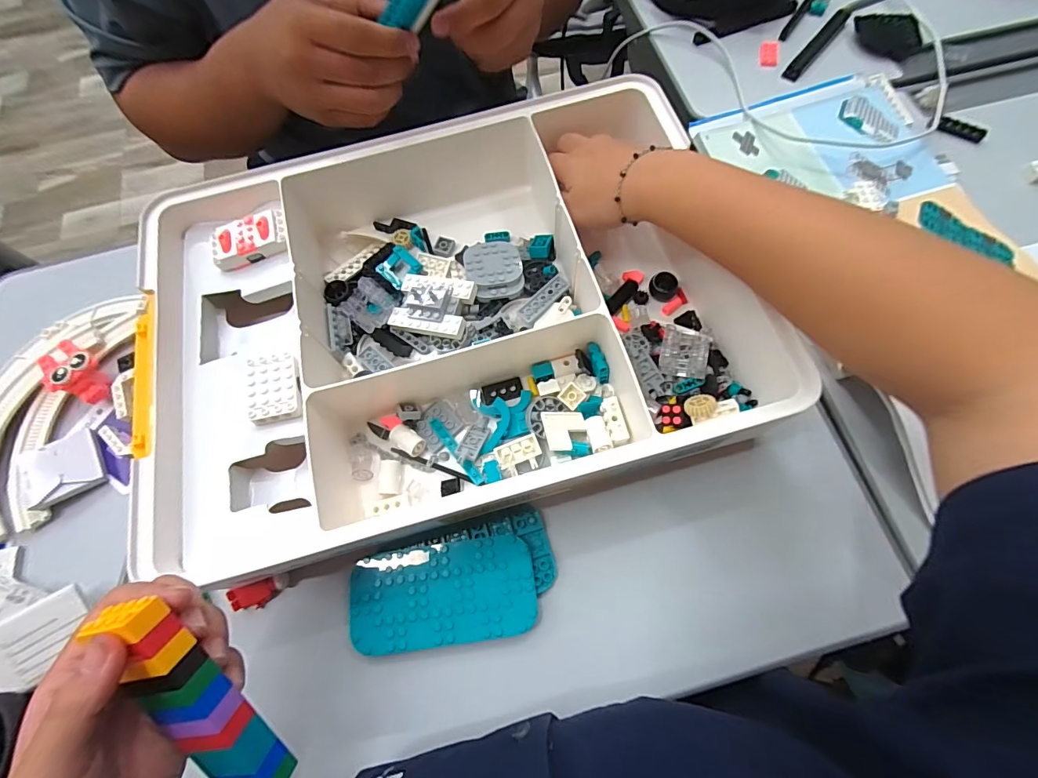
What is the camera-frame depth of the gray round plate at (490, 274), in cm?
37.4
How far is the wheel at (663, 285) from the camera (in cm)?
36.6
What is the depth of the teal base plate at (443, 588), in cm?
30.0
